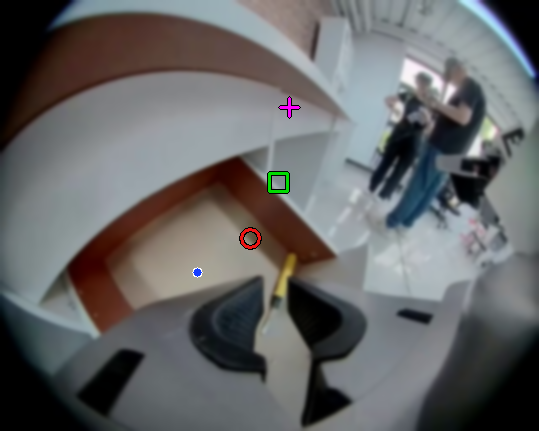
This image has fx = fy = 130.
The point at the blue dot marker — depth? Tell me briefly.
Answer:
Depth: 18.5cm.
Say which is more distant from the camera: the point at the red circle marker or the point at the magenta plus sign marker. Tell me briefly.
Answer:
The point at the red circle marker, by depth.
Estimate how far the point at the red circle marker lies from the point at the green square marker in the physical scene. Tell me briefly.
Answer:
Around 65.7cm.
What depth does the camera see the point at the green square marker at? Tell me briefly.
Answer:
Somewhere near 83.9cm.
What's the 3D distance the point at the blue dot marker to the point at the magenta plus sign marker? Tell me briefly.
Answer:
About 30.0cm, straight-line.
